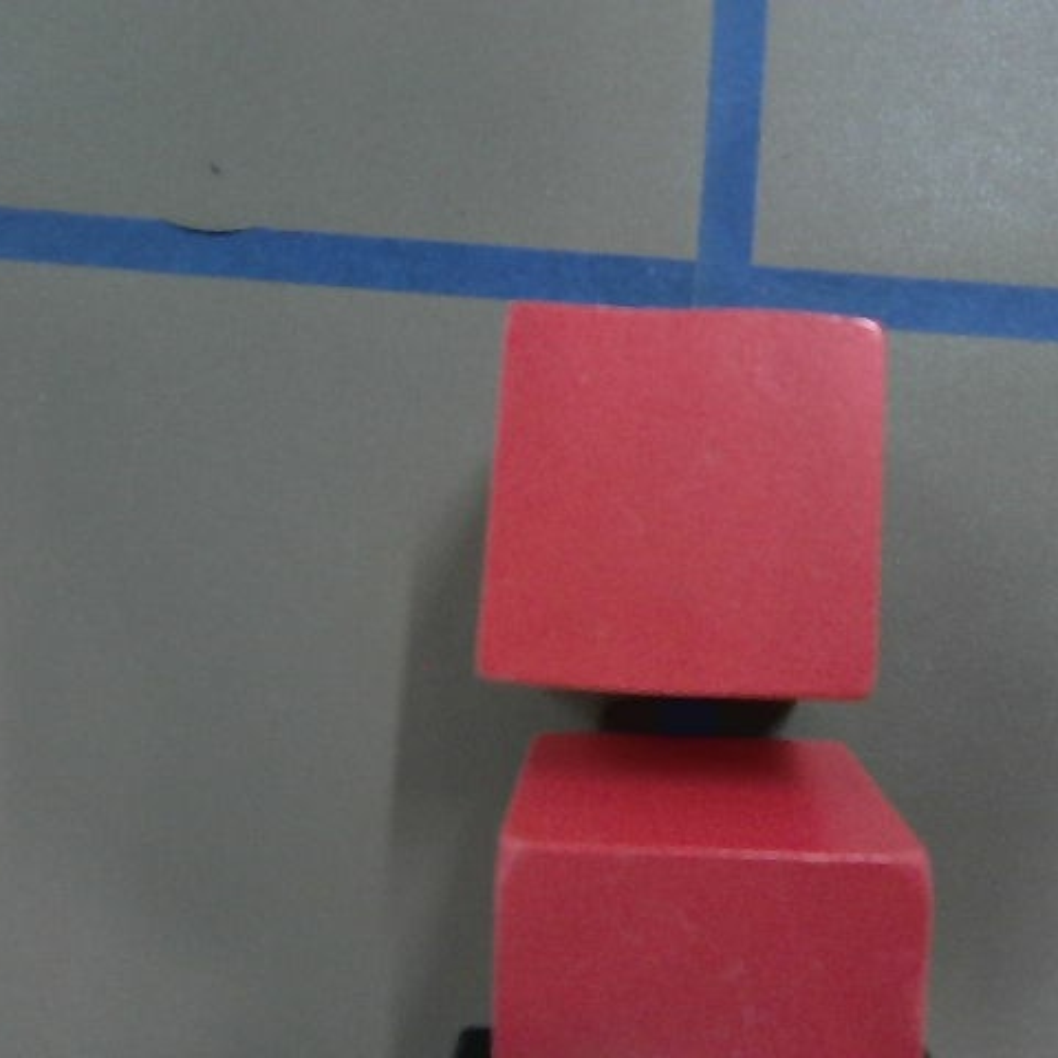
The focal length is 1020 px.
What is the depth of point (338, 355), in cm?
18.5
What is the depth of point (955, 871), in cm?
17.2
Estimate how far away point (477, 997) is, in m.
0.173
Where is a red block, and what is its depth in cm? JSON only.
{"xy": [710, 898], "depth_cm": 11.3}
